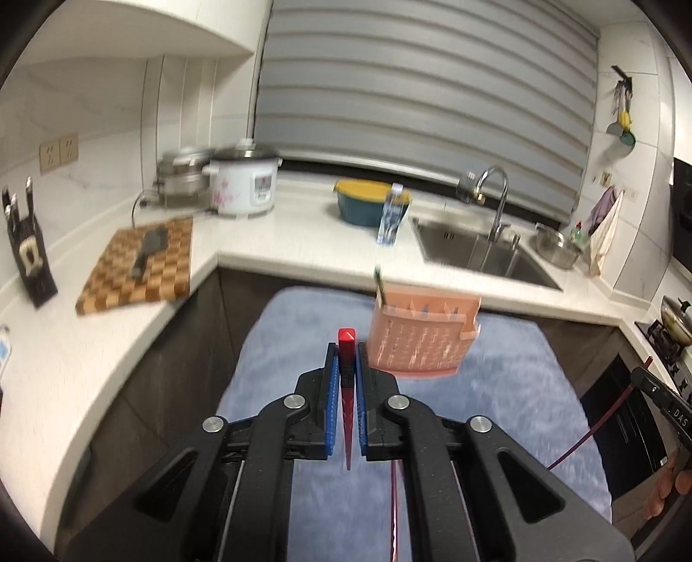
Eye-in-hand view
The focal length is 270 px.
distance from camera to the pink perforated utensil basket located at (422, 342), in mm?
402 mm
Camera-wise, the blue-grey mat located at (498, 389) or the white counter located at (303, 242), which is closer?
The blue-grey mat
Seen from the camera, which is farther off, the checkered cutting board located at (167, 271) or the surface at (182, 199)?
The surface at (182, 199)
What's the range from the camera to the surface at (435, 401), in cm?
40.4 cm
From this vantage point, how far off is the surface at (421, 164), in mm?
1060 mm
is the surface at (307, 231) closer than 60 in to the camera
Yep
